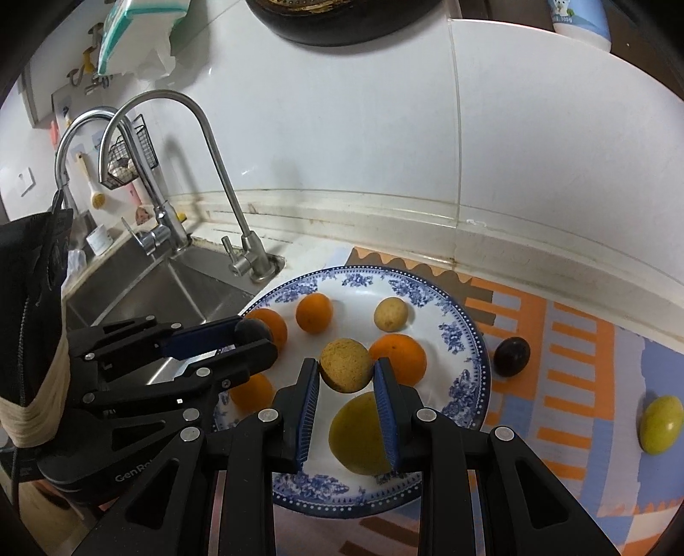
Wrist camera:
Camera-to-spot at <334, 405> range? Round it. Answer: 0.17 metres
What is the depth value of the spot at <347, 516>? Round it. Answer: 0.11 metres
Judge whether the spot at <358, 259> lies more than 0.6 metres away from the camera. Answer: no
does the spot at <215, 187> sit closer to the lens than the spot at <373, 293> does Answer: no
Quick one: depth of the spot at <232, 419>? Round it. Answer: 0.16 metres
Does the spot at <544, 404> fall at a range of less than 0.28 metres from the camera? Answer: yes
